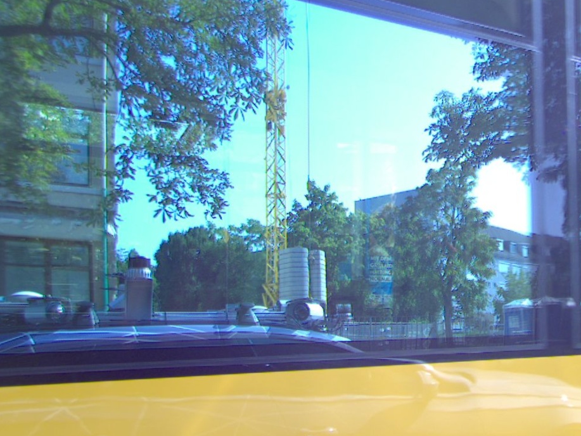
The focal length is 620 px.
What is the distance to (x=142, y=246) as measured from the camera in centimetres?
404

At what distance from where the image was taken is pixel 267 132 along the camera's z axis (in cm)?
167

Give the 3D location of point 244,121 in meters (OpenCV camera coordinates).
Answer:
(-0.11, -0.24, 1.72)

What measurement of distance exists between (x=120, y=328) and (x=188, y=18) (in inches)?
106

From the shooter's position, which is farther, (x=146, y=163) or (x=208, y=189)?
(x=146, y=163)

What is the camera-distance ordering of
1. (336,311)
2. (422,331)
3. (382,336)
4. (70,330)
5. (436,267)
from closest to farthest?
(422,331), (436,267), (382,336), (336,311), (70,330)

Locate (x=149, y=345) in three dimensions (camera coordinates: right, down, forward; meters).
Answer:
(-0.87, 0.77, 4.04)

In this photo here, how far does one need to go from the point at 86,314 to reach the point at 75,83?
1.29 metres

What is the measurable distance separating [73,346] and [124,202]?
87cm

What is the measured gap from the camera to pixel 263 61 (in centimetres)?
177

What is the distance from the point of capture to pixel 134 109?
13.5 ft

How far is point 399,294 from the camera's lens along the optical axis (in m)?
2.10

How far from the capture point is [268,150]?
68.2 inches

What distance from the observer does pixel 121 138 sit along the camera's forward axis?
13.4 ft

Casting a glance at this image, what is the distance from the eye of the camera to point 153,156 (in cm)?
396

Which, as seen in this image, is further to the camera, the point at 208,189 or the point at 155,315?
the point at 155,315

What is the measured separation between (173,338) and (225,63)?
2.73 meters

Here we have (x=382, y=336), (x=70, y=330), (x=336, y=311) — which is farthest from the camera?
(x=70, y=330)

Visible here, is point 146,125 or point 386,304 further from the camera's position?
point 146,125

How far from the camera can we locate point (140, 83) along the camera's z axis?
3860 millimetres

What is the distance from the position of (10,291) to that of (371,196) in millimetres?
3435

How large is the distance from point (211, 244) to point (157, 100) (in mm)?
2750

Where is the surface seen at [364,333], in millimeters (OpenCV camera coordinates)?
(273, 411, 2272)
